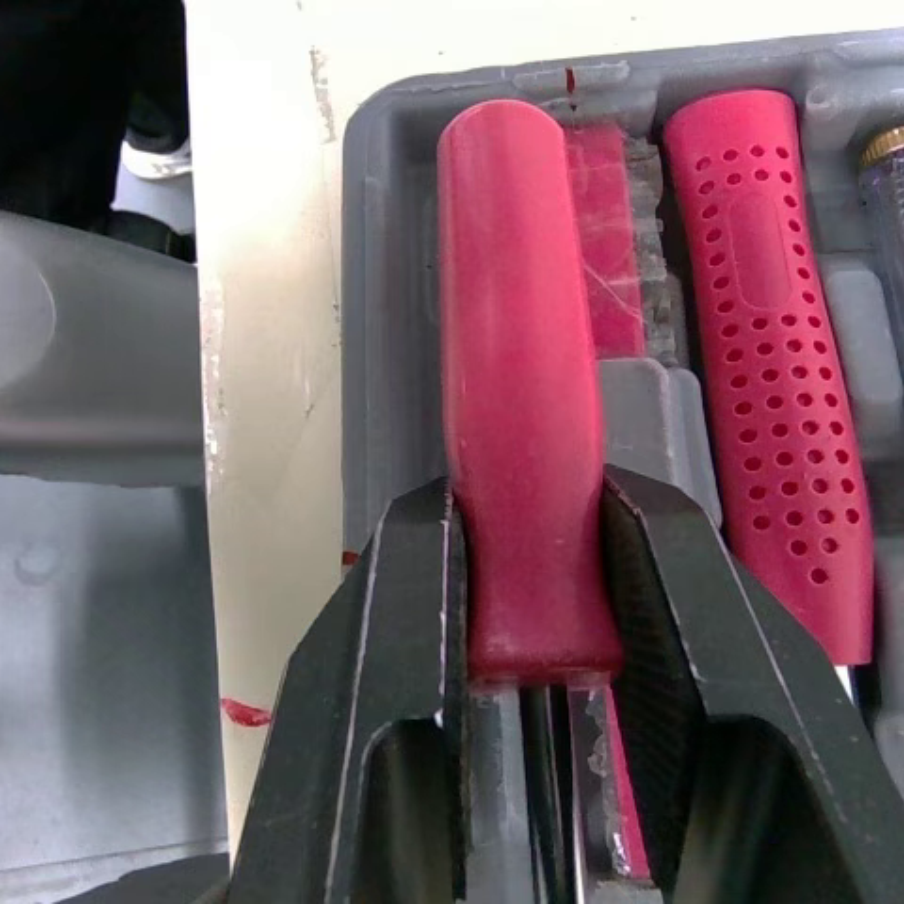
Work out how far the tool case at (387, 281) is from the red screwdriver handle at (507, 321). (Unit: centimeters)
It's about 4.4 centimeters.
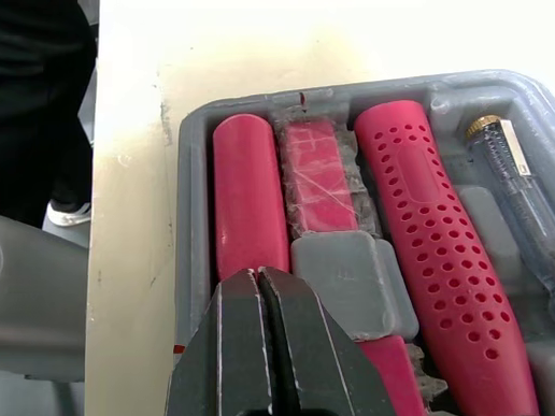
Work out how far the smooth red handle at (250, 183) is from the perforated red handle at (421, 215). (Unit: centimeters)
It's about 4.8 centimeters.
